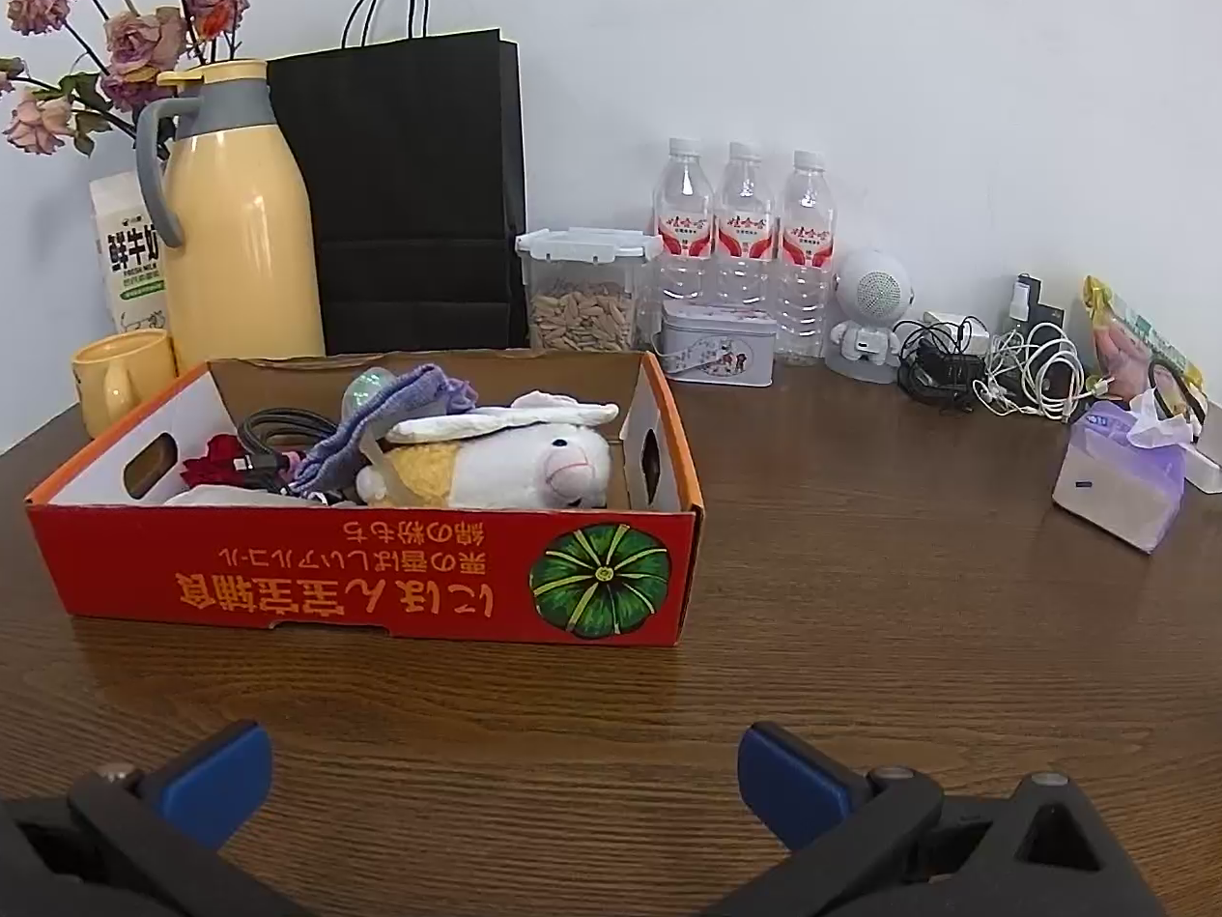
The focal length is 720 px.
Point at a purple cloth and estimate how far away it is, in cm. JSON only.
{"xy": [422, 393], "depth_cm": 33.5}
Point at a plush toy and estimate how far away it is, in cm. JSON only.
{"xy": [546, 464], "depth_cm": 32.0}
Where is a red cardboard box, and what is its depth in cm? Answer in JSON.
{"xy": [573, 577], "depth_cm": 30.2}
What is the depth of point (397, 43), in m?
0.54
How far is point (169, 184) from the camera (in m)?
0.49
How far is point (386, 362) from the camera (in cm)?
48.9
